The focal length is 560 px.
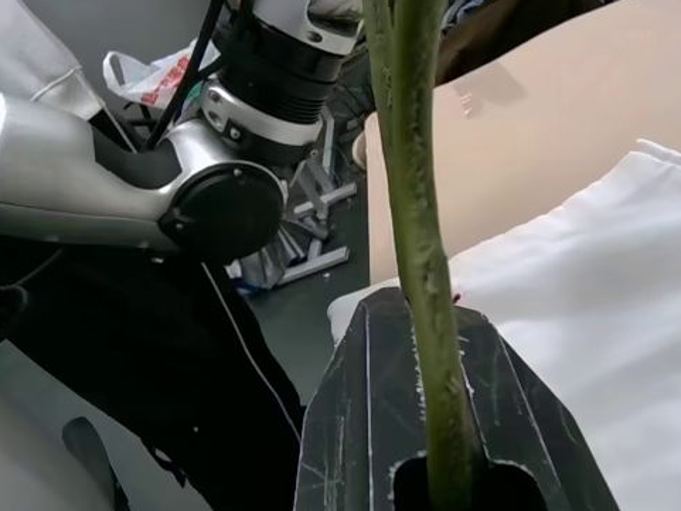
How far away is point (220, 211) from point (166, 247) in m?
0.040

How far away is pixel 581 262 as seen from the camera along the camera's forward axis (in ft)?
0.978

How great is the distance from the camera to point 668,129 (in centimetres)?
36.3

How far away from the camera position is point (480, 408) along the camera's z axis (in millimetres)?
61

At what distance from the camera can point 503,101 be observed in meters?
0.519

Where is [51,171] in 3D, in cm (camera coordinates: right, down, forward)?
(-13.6, -3.9, 27.2)

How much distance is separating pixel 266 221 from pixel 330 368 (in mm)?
252

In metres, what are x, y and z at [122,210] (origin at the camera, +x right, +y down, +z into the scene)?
(-0.110, -0.023, 0.290)

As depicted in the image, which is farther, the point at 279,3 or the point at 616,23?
the point at 616,23

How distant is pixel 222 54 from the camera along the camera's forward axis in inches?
11.43

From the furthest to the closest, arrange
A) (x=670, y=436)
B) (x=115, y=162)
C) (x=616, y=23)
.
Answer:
(x=616, y=23) → (x=115, y=162) → (x=670, y=436)

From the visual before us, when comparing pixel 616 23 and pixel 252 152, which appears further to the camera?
pixel 616 23

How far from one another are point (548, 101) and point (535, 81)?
51 mm

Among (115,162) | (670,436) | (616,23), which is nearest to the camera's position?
(670,436)

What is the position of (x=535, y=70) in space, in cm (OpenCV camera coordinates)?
(19.0, -18.1, 53.7)

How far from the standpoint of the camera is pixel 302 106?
0.296 m

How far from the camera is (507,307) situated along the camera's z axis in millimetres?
307

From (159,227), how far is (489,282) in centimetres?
18.7

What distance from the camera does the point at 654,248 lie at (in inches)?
10.78

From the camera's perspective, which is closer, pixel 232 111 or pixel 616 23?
pixel 232 111

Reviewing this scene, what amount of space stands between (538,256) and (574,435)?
10.94 inches

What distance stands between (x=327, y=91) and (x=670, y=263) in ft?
0.639

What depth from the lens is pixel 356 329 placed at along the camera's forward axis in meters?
0.073
